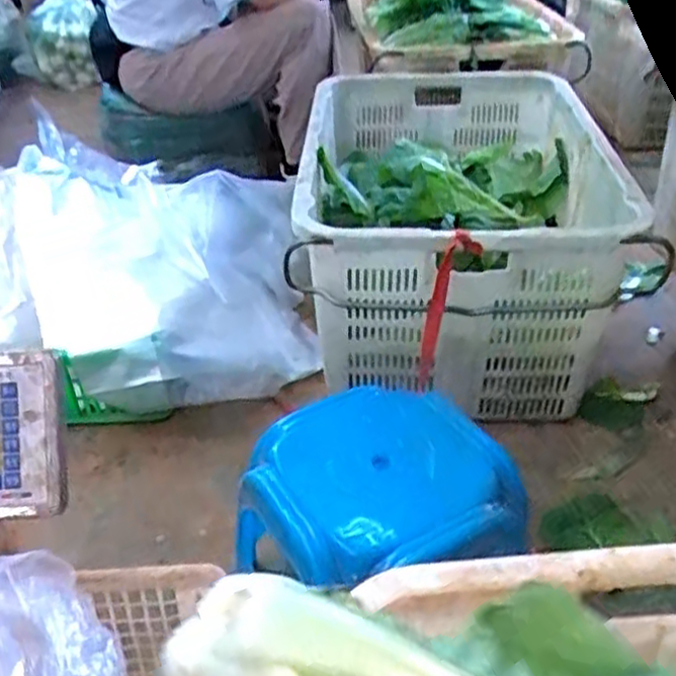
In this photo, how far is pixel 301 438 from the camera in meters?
0.78

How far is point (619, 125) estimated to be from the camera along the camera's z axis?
1.99m

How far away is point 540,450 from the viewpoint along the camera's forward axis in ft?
3.73

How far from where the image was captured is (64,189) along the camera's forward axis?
136.9 cm

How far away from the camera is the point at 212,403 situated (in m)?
1.11

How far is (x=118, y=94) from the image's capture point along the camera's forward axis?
5.553 feet

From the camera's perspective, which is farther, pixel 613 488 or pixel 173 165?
pixel 173 165

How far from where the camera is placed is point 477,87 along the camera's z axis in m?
1.44

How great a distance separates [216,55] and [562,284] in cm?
98.7

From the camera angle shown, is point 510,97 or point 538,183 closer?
point 538,183

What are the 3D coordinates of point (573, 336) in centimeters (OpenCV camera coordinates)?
(33.1, -0.2, 103.3)

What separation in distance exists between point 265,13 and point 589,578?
1.32 m

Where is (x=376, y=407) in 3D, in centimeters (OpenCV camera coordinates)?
(4.0, 7.1, 75.5)

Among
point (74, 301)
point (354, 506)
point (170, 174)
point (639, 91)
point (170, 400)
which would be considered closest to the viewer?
point (354, 506)

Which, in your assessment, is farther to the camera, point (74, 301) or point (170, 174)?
point (170, 174)

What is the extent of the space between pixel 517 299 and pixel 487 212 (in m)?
0.23

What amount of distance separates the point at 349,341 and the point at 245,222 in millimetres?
376

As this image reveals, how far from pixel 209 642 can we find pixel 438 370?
844mm

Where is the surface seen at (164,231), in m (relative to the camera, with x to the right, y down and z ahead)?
(-0.297, -0.183, 1.256)

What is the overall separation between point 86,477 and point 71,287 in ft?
1.09

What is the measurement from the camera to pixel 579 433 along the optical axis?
44.44 inches

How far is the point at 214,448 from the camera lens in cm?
114.6

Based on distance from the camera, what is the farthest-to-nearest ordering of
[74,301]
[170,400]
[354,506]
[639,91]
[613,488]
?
[639,91] > [74,301] > [170,400] > [613,488] > [354,506]
